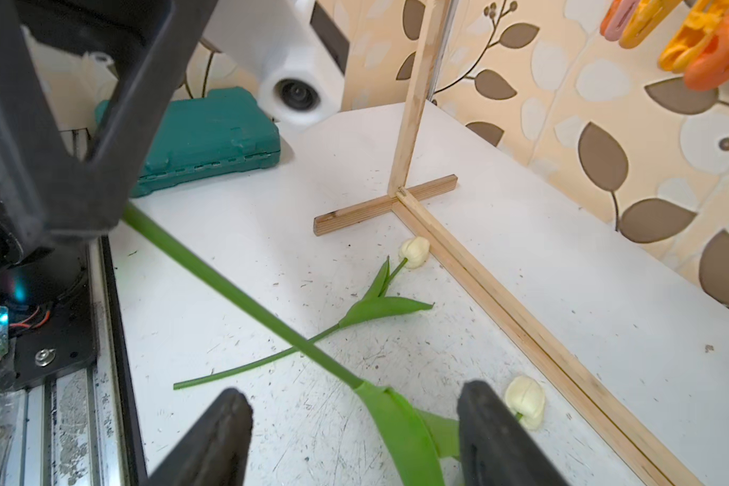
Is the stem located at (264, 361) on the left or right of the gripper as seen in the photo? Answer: left
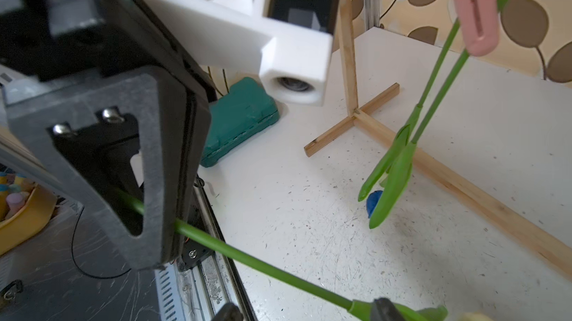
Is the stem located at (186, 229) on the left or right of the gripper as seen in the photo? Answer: left
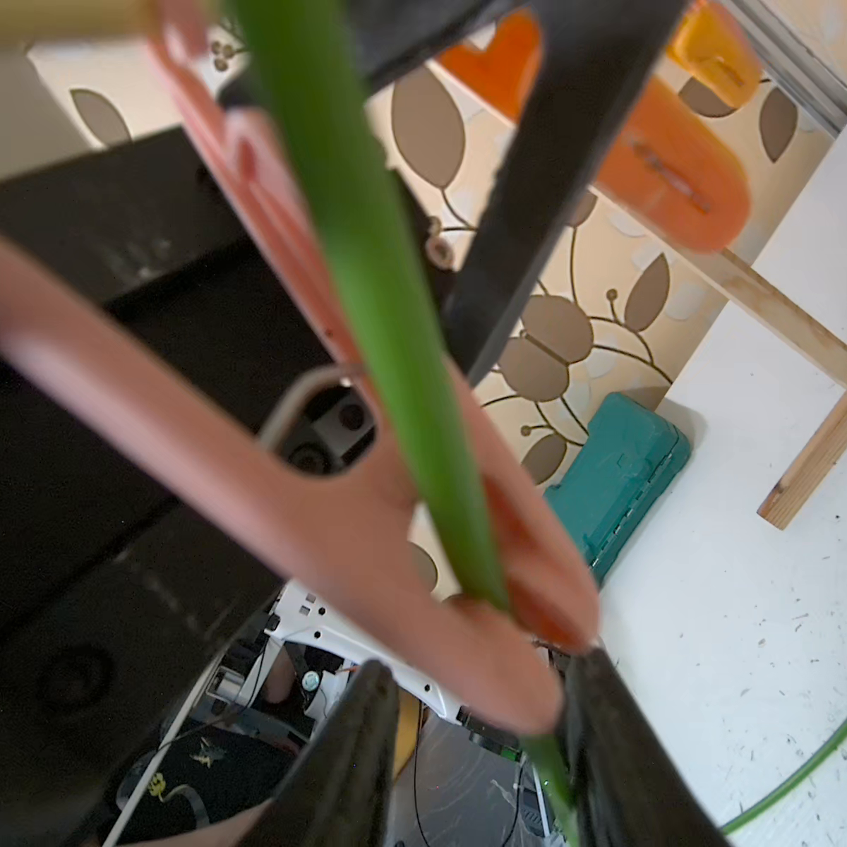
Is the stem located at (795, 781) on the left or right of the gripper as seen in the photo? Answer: right
